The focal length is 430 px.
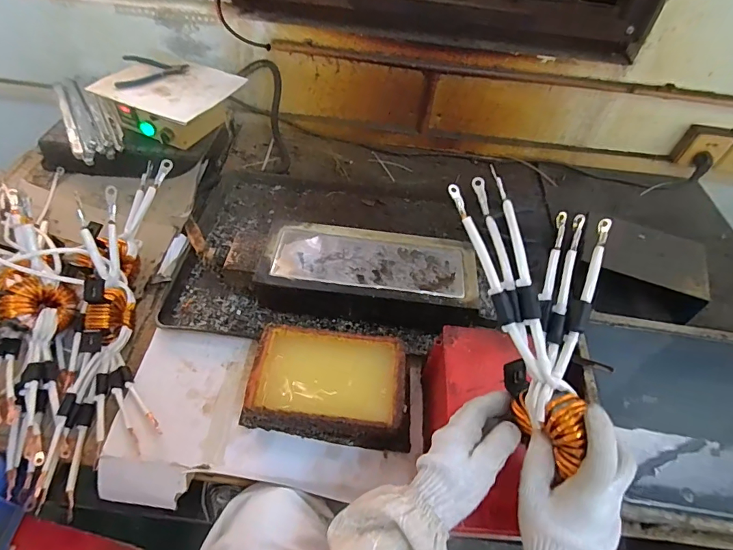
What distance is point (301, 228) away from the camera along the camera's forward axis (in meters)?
0.715

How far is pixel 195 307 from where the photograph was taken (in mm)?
694

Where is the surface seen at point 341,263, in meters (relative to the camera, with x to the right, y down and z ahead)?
(-0.039, -0.018, 0.667)

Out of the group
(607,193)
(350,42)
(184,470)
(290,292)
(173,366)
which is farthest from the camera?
(607,193)

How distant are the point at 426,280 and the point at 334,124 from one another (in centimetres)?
56.9

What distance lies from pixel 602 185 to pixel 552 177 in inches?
4.80

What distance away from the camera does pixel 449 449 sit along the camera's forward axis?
0.407 m

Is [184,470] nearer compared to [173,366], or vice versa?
[184,470]

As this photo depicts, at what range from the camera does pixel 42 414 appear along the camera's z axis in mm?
580

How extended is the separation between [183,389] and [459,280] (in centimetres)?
43.6

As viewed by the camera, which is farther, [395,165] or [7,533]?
[395,165]

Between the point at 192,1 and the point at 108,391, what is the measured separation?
2.739 ft

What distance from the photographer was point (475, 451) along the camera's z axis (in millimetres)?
402

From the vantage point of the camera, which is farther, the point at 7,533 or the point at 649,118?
the point at 649,118

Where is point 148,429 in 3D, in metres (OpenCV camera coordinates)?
(-0.285, 0.202, 0.557)

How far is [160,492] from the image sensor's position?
530mm

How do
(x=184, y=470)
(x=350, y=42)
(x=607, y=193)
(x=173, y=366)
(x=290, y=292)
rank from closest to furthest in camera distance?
(x=184, y=470) < (x=173, y=366) < (x=290, y=292) < (x=350, y=42) < (x=607, y=193)

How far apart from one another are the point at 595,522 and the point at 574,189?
0.818m

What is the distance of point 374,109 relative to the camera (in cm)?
102.5

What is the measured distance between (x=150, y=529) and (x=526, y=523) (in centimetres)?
116.6

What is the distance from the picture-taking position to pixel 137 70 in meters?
0.906

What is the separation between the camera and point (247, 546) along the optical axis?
0.449 m

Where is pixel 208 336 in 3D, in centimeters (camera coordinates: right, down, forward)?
(-24.3, 9.4, 65.6)
